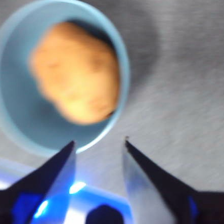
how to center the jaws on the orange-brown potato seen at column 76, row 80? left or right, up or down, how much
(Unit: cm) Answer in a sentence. The gripper is lined up with the orange-brown potato seen at column 76, row 80 once it moves 1.9cm to the left and 2.5cm up.
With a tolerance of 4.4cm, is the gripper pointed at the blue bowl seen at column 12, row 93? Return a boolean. False
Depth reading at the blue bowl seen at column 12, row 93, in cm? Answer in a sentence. By my estimate, the blue bowl seen at column 12, row 93 is 21.5cm from the camera.
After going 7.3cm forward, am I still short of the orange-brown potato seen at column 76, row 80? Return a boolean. False
